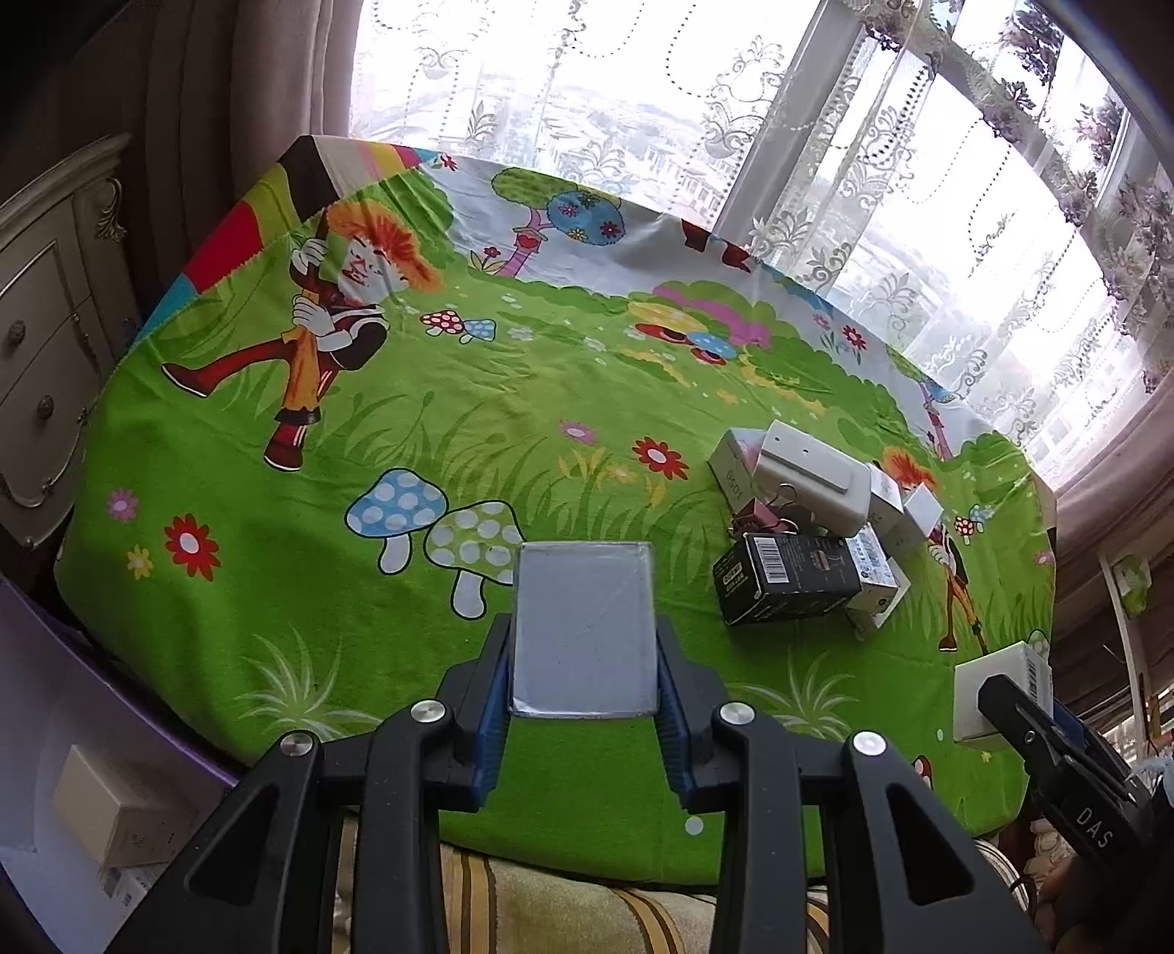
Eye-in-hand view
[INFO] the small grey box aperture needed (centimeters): 3
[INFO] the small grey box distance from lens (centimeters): 10
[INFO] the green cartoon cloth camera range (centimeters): 31
